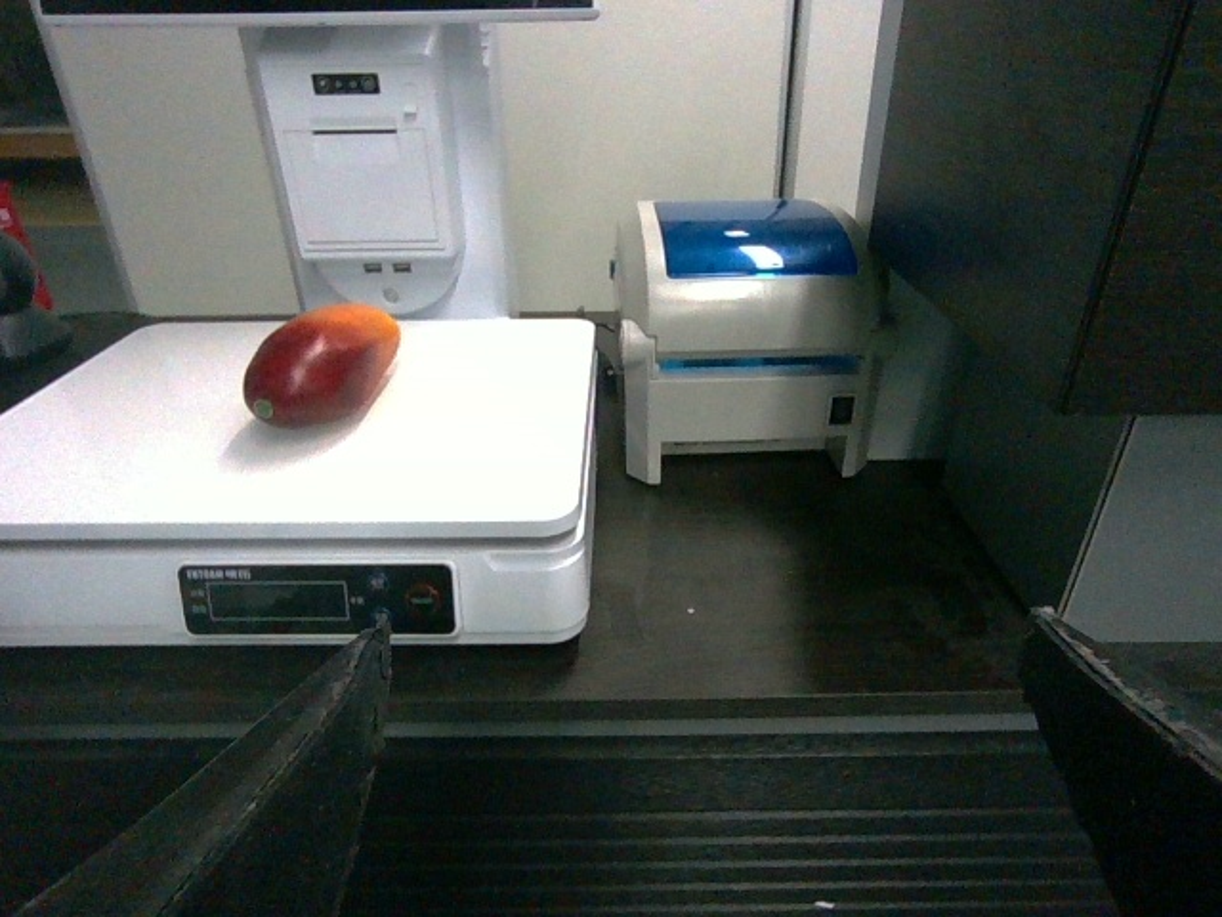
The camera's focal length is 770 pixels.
- I'd like to know the width of the mango.
- I'd say 8.7 centimeters.
- What's the camera's distance to the mango?
- The depth is 40.7 centimeters.
